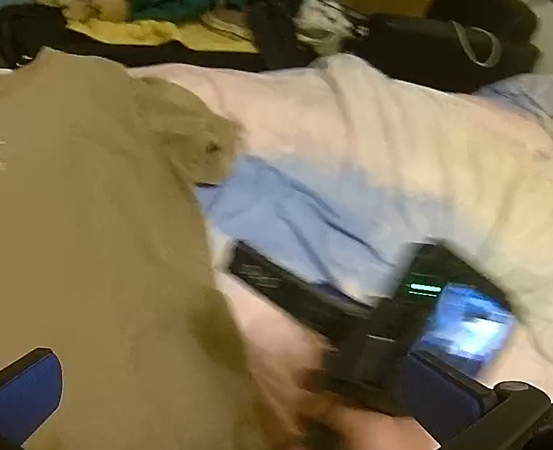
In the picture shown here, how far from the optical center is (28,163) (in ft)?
1.73

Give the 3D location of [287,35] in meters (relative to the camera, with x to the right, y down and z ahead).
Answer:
(0.033, -0.481, 1.289)

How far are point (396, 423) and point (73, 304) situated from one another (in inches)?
11.55

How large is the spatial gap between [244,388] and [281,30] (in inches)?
41.56

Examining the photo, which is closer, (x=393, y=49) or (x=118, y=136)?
(x=118, y=136)

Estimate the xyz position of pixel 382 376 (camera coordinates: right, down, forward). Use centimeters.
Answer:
(5.9, 8.3, 28.1)

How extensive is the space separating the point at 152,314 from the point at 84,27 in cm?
92.1

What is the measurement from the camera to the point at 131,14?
46.00 inches

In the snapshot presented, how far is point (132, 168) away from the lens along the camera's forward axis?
0.57 m

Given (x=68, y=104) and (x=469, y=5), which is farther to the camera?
(x=469, y=5)

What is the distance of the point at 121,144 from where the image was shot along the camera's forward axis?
591 millimetres

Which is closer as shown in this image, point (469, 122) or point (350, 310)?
point (350, 310)

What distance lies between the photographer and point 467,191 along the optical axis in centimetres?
75.6

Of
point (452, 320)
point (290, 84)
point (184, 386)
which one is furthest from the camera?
point (290, 84)

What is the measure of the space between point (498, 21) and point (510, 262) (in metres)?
1.21

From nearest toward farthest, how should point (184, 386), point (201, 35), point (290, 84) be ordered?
point (184, 386) < point (290, 84) < point (201, 35)

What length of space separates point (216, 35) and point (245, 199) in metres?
0.81

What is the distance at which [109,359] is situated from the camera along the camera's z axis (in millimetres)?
415

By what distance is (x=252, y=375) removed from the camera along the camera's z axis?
0.45 m

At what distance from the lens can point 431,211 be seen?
2.287 feet

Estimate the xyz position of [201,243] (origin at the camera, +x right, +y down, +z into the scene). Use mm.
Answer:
(-77, 19, 538)

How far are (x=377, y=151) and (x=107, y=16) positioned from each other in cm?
79.0

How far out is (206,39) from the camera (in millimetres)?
1239
